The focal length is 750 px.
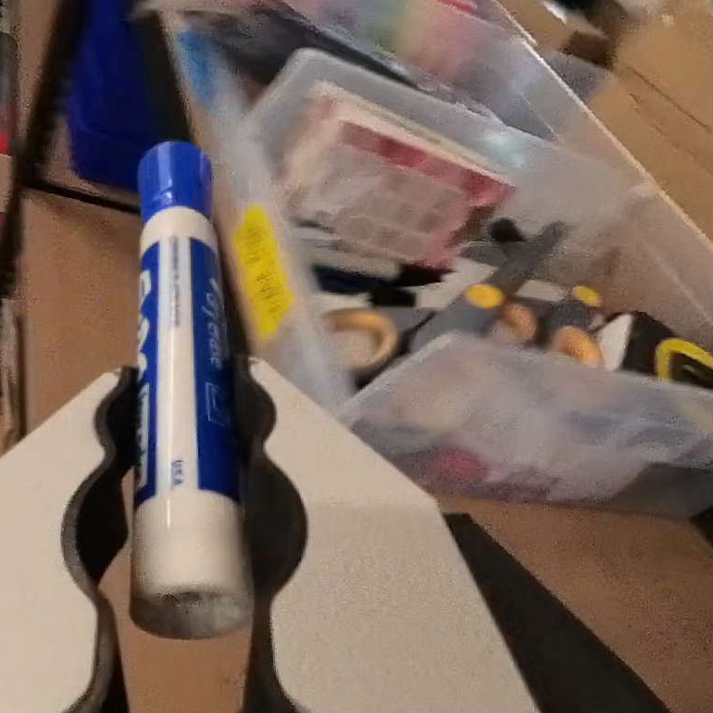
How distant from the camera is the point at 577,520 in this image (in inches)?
16.62

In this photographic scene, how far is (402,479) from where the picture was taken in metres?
0.104

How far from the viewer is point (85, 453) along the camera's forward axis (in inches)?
3.92

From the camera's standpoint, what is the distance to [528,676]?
0.076m

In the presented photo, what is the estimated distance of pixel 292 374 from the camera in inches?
12.84

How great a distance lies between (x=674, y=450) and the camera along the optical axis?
1.295 feet

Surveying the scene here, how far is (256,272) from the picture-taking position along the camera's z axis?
363mm

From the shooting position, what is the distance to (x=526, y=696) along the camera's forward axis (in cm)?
7.4

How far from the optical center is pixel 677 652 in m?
0.388

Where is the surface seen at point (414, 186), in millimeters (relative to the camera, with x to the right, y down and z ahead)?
(23, -86, 427)
